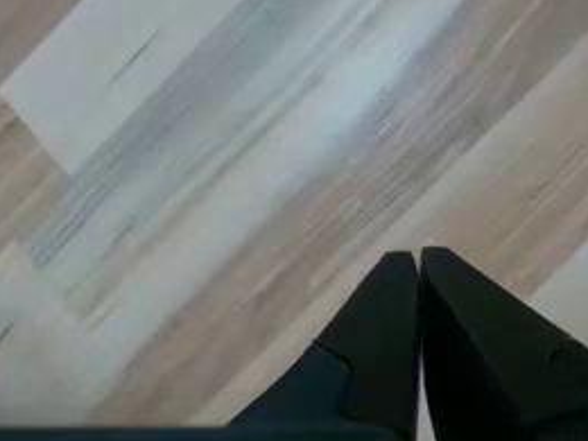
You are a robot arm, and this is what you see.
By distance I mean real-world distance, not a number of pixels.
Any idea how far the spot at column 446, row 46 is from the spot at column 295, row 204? 2.7 inches
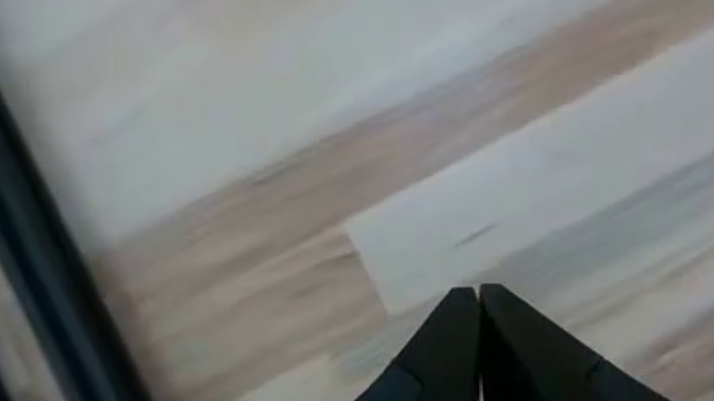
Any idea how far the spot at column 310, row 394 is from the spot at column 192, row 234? 3.2 inches
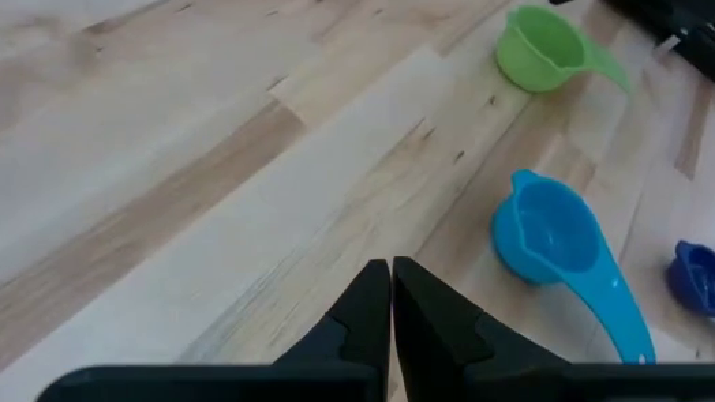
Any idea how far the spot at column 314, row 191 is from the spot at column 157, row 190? 3.3 inches
